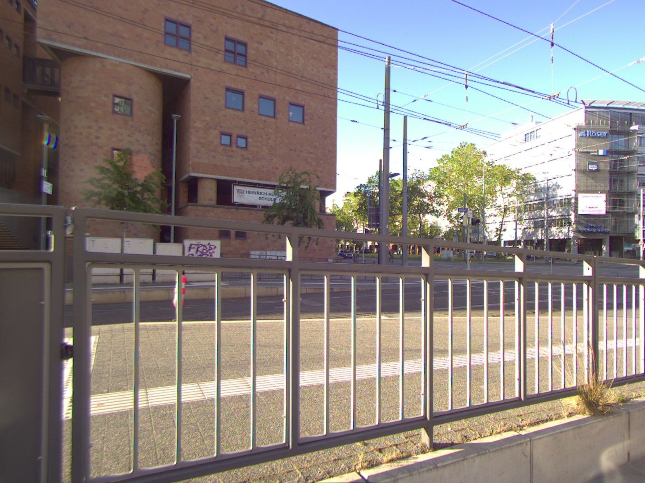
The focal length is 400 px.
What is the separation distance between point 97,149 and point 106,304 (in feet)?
65.9

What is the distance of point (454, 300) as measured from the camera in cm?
1048

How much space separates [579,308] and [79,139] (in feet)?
92.9

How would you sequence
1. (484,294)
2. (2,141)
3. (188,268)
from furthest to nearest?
(2,141) > (188,268) > (484,294)

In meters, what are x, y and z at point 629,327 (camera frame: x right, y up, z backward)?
(4.75, -1.27, -5.80)

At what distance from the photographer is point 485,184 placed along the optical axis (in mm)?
59978

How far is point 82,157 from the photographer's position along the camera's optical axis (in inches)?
1025

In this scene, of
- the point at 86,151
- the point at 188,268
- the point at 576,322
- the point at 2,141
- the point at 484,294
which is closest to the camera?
the point at 576,322

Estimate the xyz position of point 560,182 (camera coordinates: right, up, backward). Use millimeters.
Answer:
(41143, 9760, -65856)

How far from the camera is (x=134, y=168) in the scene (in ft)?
89.3

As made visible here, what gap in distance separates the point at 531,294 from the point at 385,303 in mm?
5276

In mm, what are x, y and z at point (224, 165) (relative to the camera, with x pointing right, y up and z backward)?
(-7168, 5418, -29920)

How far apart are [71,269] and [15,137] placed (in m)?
28.4

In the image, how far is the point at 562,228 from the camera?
6523 cm

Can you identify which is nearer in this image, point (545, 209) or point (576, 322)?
point (576, 322)

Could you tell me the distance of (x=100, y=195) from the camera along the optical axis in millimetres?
22047

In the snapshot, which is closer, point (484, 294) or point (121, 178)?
point (484, 294)

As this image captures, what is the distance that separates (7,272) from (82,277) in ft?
5.89

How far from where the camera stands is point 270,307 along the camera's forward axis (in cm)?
923

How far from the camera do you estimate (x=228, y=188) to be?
119ft

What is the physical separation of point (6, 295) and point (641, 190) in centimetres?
8092

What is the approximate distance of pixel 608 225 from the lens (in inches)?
2498

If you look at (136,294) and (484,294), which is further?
(484,294)
